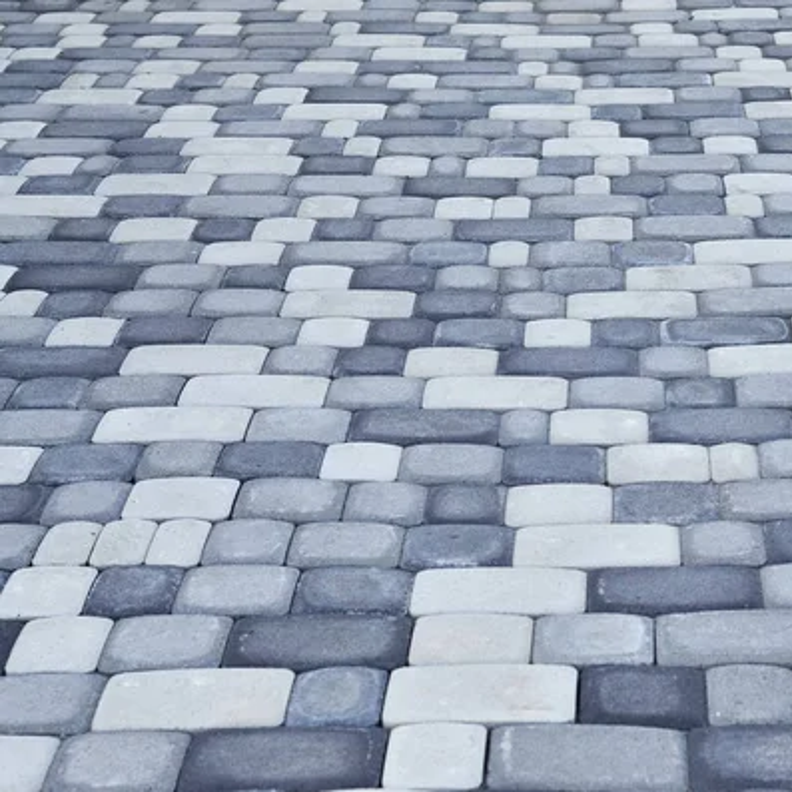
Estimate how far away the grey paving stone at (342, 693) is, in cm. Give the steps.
Edges: (290, 697), (384, 697)
True size ≈ 17.4 cm
Apparent size = 384 − 290 = 94 px
Focal length ≈ 1460 px
Depth = focal length × true size / apparent size = 1460 × 17.4 / 94 = 270.3 cm
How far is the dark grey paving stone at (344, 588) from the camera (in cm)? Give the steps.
Edges: (295, 590), (410, 591)
True size ≈ 23.4 cm
Apparent size = √((410 − 295)² + (591 − 590)²) = 115 px
Depth = focal length × true size / apparent size = 1460 × 23.4 / 115 = 297.1 cm
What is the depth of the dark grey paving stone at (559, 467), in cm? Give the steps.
Edges: (501, 465), (605, 463)
True size ≈ 23.8 cm
Apparent size = √((605 − 501)² + (465 − 463)²) = 104 px
Depth = focal length × true size / apparent size = 1460 × 23.8 / 104 = 334.1 cm
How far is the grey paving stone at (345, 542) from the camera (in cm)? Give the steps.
Edges: (290, 546), (402, 543)
True size ≈ 23.9 cm
Apparent size = √((402 − 290)² + (546 − 543)²) = 112 px
Depth = focal length × true size / apparent size = 1460 × 23.9 / 112 = 311.6 cm
